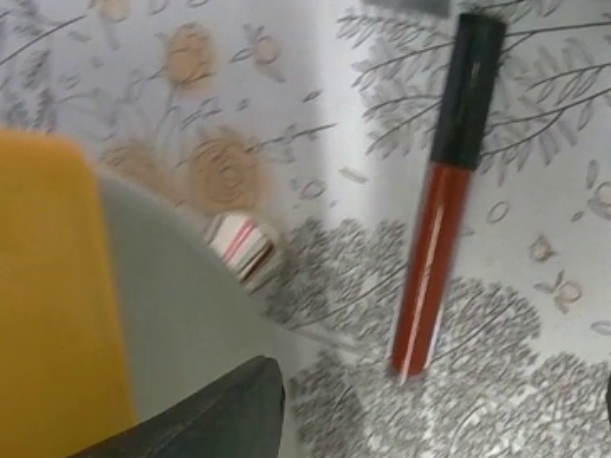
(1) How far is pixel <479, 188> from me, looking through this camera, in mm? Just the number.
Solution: 199
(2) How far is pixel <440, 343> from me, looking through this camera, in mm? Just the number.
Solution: 212
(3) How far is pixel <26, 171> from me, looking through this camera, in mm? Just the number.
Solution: 125
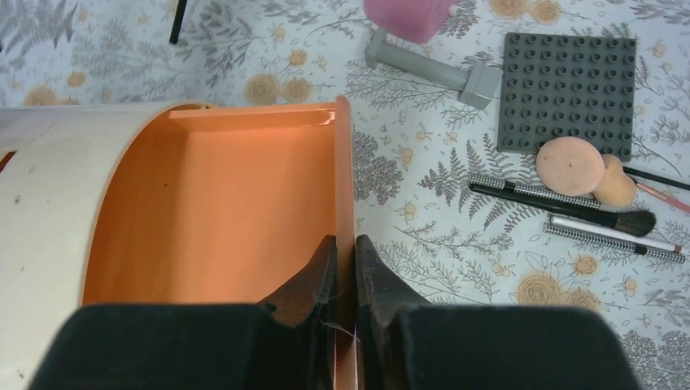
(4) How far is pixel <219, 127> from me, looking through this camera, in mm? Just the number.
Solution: 202
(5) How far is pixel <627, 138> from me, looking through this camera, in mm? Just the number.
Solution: 345
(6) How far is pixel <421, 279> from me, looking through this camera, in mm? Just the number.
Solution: 364
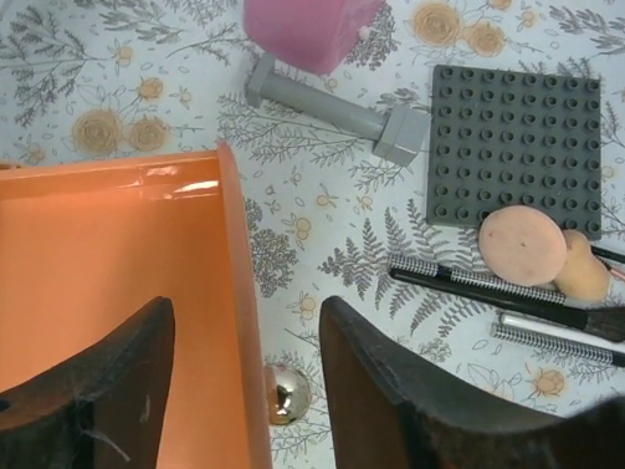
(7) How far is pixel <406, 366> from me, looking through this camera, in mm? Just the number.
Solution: 95
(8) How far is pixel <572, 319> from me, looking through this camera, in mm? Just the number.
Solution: 410
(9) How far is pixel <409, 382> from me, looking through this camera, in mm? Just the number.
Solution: 87
